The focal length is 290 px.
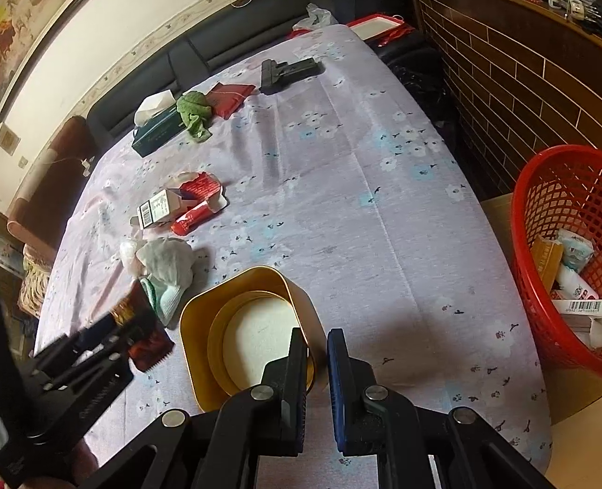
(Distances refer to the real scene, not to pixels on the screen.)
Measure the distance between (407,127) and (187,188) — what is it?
0.288 m

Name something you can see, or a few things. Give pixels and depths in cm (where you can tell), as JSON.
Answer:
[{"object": "red mesh basket", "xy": [551, 201]}, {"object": "golden tin", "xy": [243, 336], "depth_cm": 13.8}]

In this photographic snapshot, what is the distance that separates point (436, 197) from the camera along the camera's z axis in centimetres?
23.6

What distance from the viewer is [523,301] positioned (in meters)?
0.168

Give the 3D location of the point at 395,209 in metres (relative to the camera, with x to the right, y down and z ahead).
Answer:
(0.085, -0.032, 0.248)

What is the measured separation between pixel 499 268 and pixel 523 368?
3.20 inches

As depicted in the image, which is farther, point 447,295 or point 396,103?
point 396,103

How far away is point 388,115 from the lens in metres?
0.312

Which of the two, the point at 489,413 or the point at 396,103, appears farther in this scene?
the point at 396,103

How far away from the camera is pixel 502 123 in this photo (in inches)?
23.53

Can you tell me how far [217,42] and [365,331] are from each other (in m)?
1.594

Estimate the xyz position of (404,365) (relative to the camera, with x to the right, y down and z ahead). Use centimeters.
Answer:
(7.4, 8.6, 18.2)

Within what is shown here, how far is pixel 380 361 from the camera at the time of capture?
0.627ft

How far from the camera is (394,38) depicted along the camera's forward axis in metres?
0.823

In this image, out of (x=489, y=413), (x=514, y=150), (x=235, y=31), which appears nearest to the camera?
(x=489, y=413)

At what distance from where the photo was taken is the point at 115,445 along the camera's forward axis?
0.770 ft

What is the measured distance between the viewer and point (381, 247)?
236 mm

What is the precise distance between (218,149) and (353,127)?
0.214 metres
